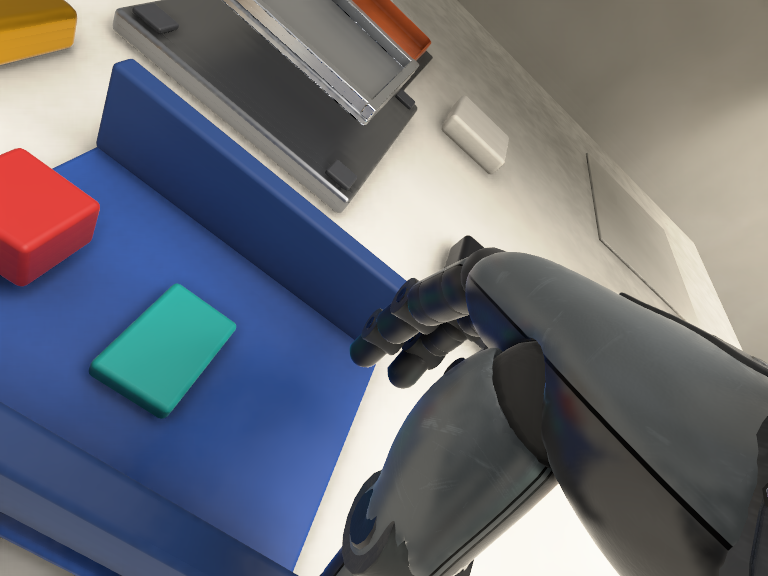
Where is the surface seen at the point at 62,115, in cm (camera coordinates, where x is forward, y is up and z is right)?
(26.8, 10.6, -19.7)

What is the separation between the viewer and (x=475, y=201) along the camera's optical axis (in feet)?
1.820

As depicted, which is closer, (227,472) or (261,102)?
(227,472)

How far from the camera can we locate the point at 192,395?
0.218 m

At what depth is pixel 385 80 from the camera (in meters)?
0.430

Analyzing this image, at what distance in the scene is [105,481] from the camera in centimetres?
13.1

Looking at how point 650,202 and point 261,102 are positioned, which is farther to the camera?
point 650,202

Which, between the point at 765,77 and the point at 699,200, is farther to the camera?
the point at 699,200

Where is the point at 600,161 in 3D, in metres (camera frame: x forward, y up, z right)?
(1.128, 0.327, 0.560)

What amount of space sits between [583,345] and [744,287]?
1.896 m

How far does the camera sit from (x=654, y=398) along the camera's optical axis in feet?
0.198

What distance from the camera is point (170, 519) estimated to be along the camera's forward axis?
0.136m

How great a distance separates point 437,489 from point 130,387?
162mm

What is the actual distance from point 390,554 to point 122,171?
0.263 metres

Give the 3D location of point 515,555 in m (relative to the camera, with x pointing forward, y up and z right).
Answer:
(0.299, -0.183, 0.090)

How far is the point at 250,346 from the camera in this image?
0.823 feet

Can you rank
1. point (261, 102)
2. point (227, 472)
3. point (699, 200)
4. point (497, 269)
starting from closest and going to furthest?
point (497, 269) → point (227, 472) → point (261, 102) → point (699, 200)

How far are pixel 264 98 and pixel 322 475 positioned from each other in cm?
29.9

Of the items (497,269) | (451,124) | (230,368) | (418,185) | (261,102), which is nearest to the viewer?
(497,269)

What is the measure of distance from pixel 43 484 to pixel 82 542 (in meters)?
0.040

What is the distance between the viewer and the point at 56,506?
0.410ft

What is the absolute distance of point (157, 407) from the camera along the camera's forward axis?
195 millimetres

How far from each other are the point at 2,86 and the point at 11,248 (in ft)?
0.511
